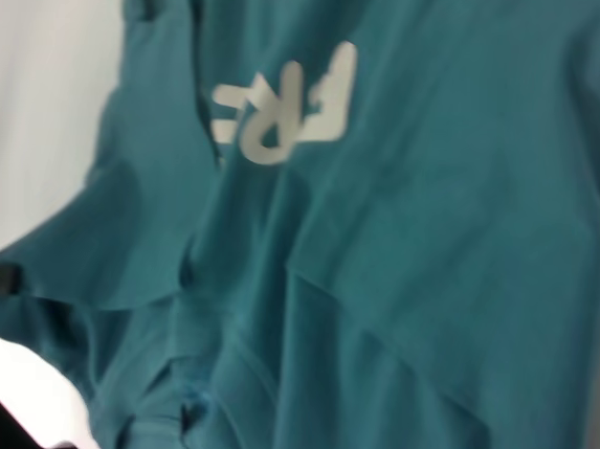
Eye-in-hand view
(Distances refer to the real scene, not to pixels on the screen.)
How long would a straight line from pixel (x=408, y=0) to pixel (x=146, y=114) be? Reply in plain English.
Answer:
Estimated: 0.213 m.
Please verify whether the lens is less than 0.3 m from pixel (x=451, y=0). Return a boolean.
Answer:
True
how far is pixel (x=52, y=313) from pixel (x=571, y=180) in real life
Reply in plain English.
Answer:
About 0.388 m, straight-line.
